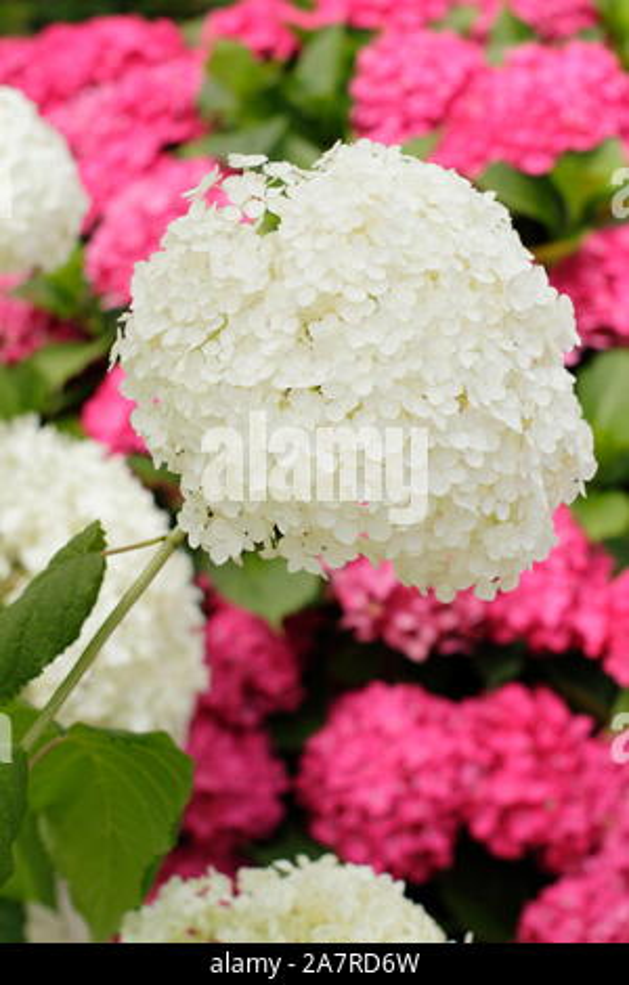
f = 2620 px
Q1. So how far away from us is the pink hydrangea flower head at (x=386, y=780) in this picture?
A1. 194.1 centimetres.

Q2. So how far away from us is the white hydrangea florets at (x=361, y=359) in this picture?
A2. 112.9 centimetres.

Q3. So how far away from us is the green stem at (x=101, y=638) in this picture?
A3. 120.8 centimetres.

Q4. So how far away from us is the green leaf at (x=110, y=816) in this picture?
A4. 141.2 centimetres.

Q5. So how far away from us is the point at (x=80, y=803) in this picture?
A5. 141.7 centimetres.

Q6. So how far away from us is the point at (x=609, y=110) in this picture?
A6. 220.1 centimetres.

